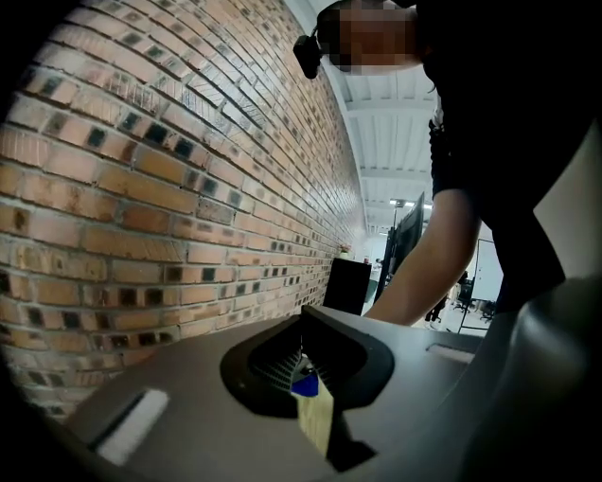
Please tell me the depth of the spot at <264, 222> as seen from the camera.
0.56 m
Can you tell me which is farther away, the spot at <413, 133> or the spot at <215, 311>?
the spot at <413, 133>
Say which is nearer to the lens: the spot at <352, 222> or the spot at <412, 198>.
the spot at <352, 222>
In terms of distance to the camera, which is greater: the spot at <318, 120> or the spot at <327, 257>?
the spot at <327, 257>
